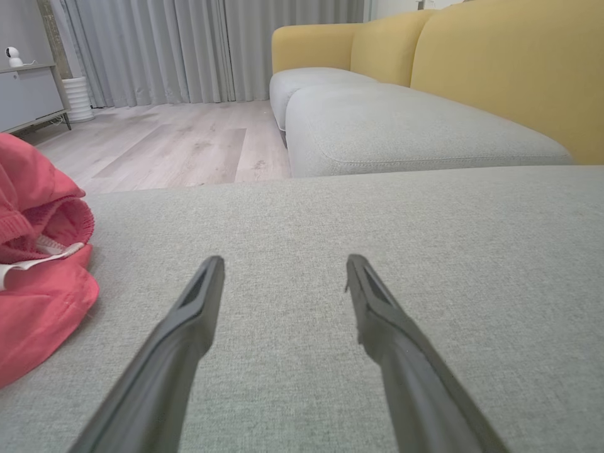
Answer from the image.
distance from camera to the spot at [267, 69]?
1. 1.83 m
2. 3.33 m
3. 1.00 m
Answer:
2
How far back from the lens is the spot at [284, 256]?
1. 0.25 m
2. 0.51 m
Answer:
1
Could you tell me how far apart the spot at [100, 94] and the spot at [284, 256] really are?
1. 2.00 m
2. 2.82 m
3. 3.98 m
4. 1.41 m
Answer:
3
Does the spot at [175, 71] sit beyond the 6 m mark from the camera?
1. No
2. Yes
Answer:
1
